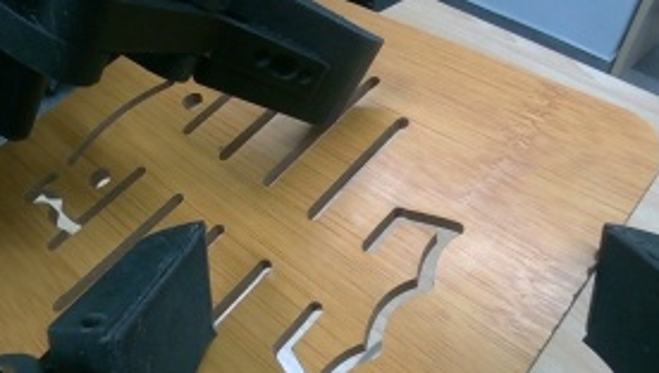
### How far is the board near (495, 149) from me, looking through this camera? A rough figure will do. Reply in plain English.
I'd say 10cm.

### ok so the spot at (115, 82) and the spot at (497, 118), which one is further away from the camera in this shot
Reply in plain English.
The spot at (115, 82), by depth.

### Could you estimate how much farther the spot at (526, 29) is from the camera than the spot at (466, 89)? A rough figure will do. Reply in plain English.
152cm more distance.

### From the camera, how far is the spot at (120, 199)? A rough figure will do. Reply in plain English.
The spot at (120, 199) sits about 12cm away.

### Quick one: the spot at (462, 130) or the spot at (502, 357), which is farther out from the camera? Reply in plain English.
The spot at (462, 130) is farther.

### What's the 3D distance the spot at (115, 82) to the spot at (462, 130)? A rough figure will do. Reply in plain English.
They're about 10cm apart.

